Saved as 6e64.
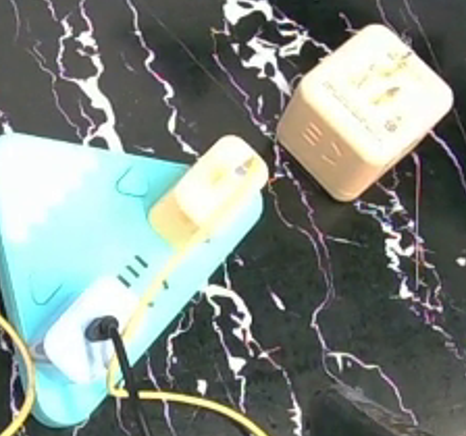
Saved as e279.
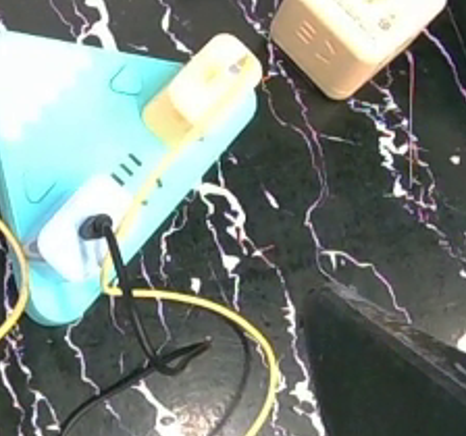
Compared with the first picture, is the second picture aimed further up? no
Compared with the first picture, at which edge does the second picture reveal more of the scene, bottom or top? bottom
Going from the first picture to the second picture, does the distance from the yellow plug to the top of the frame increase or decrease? decrease
